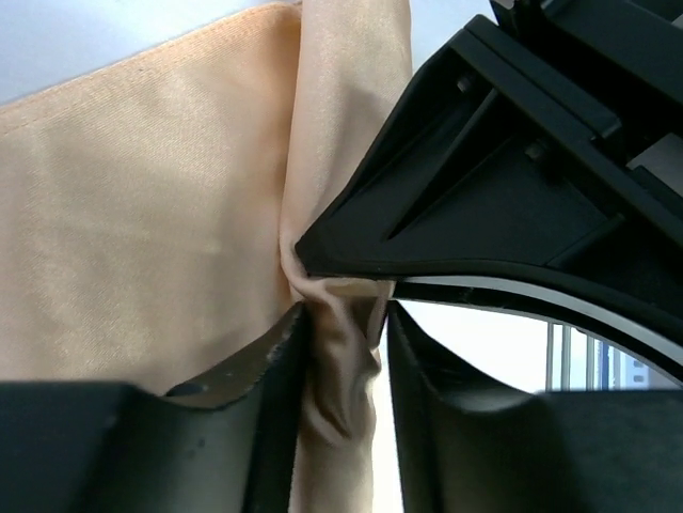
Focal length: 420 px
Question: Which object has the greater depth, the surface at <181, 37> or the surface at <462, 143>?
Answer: the surface at <181, 37>

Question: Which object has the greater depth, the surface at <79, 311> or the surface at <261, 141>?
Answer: the surface at <261, 141>

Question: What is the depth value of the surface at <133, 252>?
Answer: 12.4cm

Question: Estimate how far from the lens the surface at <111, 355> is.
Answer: 11.9cm

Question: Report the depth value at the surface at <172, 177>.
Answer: 13.1cm

